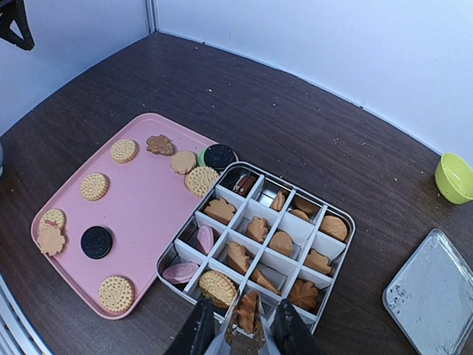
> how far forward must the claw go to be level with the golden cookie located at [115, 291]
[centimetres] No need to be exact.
12 centimeters
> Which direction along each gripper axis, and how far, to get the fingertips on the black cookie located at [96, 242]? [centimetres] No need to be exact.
left by 20 centimeters; down by 11 centimeters; forward by 17 centimeters
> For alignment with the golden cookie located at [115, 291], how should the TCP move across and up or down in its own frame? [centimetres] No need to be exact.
left by 15 centimeters; down by 15 centimeters
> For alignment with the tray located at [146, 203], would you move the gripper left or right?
left
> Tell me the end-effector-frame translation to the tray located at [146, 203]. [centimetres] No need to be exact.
left by 14 centimeters; down by 9 centimeters; forward by 23 centimeters
